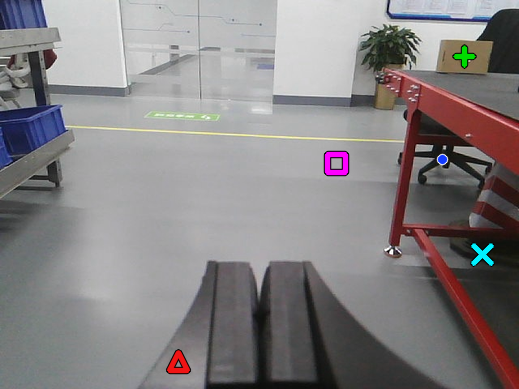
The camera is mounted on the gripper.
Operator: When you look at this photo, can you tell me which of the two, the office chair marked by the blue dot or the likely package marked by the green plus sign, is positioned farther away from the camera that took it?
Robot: The office chair
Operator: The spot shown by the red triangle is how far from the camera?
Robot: 0.3 ft
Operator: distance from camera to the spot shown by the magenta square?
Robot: 9.8 ft
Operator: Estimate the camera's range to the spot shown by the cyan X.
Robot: 6.0 ft
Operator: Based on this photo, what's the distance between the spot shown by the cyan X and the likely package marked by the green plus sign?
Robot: 3.1 ft
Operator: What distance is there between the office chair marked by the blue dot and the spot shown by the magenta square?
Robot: 2.3 ft
